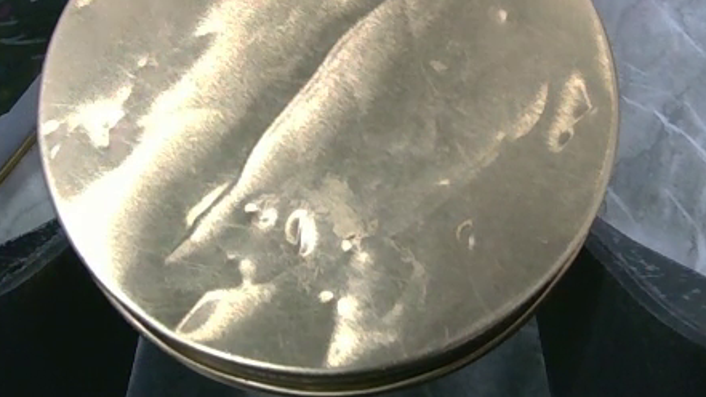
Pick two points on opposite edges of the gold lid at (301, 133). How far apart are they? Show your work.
True size ≈ 7.8 cm
Opposite edges: (60, 214), (602, 33)
Size in pixels = √((602 - 60)² + (214 - 33)²) = 571 px
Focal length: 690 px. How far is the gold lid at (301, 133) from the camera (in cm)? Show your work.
Depth = focal length · true size / size in pixels = 690 · 7.8 / 571 = 9.4 cm
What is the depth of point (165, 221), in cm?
8.8
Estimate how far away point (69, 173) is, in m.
0.09
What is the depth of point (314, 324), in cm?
8.3
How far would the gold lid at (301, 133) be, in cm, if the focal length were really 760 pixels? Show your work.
Depth = focal length · true size / size in pixels = 760 · 7.8 / 571 = 10.4 cm
